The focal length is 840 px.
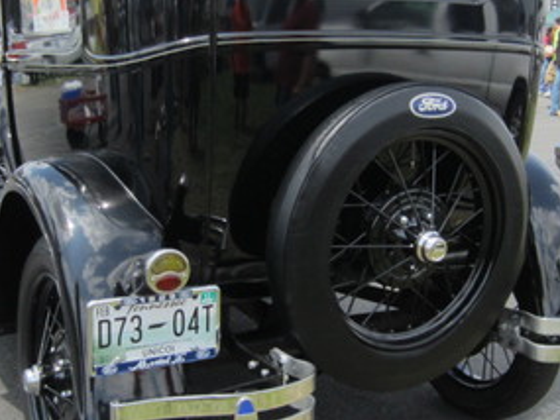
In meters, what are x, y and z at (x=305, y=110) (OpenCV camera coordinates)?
(0.07, -0.29, 2.46)

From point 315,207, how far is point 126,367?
2.11ft

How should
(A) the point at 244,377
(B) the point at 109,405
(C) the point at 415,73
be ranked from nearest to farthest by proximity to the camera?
(B) the point at 109,405, (C) the point at 415,73, (A) the point at 244,377

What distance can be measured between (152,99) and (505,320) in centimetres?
137

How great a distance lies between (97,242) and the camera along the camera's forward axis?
237 cm

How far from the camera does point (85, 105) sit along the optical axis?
111 inches

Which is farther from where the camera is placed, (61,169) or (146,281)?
(61,169)

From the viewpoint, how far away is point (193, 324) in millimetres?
2285

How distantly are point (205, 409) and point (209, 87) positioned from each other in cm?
86

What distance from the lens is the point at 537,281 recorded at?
111 inches

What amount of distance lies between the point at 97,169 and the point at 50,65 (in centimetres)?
62

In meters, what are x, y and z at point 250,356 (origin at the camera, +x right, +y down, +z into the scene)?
(-0.09, 0.45, 2.63)

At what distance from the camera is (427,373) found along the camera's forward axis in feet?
8.40

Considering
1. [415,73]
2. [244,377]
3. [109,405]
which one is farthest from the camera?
[244,377]

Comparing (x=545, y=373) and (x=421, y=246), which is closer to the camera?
(x=421, y=246)

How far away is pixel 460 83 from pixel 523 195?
1.45 feet

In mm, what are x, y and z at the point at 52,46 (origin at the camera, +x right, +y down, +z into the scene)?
(-834, -600, 3044)

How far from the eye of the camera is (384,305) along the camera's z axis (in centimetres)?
281

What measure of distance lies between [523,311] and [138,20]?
5.20 feet

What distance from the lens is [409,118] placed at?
2.28 metres

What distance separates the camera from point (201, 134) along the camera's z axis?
235 centimetres

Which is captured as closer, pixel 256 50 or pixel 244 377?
pixel 256 50

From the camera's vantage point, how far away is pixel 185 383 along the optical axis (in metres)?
2.35
